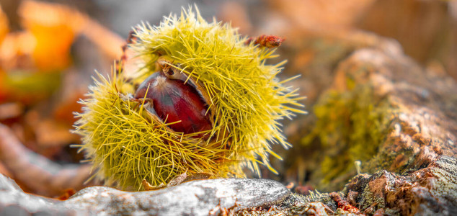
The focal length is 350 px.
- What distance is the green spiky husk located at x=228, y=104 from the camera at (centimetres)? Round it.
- Around 11 centimetres.
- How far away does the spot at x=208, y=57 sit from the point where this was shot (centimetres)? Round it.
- 11 centimetres, roughly.
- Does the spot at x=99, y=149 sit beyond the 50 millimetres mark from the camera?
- yes
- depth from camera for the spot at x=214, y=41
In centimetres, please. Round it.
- Somewhere near 11 centimetres.
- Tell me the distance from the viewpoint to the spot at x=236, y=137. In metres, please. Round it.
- I'd say 0.11 metres.
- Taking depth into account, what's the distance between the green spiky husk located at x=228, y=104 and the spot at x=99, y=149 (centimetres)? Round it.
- Roughly 4 centimetres.
